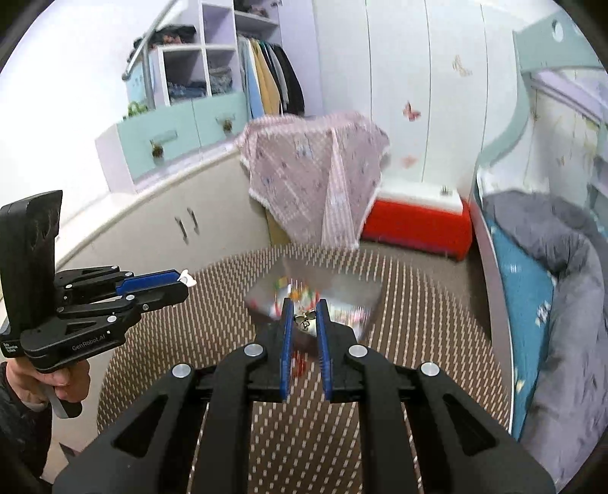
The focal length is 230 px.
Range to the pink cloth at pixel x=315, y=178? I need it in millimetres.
994 millimeters
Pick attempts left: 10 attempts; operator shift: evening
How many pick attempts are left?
10 attempts
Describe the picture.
A black and blue gripper is held over a brown patterned surface with an open grey box on it, in a room with cabinets, hanging clothes, a pink cloth and a bed.
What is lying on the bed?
A grey blanket is lying on the bed.
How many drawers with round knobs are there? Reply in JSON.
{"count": 2}
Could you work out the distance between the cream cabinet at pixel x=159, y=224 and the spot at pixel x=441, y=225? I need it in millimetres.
1416 millimeters
